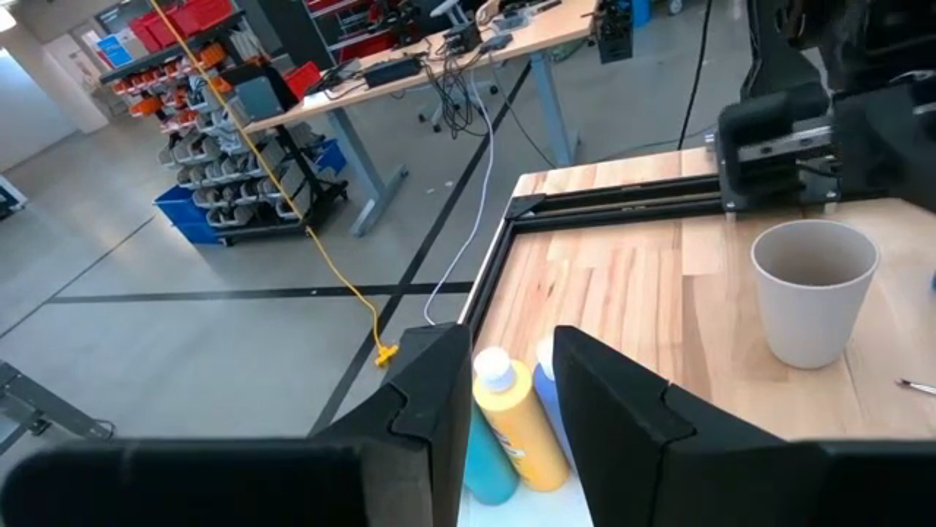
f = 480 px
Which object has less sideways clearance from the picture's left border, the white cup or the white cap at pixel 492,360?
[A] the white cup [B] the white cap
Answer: B
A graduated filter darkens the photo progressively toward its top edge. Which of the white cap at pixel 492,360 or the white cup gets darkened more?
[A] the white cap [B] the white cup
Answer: B
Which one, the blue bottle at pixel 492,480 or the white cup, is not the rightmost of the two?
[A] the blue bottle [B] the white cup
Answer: A
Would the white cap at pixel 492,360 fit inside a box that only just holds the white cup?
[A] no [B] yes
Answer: B
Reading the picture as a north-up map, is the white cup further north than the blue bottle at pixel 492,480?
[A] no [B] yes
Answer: B
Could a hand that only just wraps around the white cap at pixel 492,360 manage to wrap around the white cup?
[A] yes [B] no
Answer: B
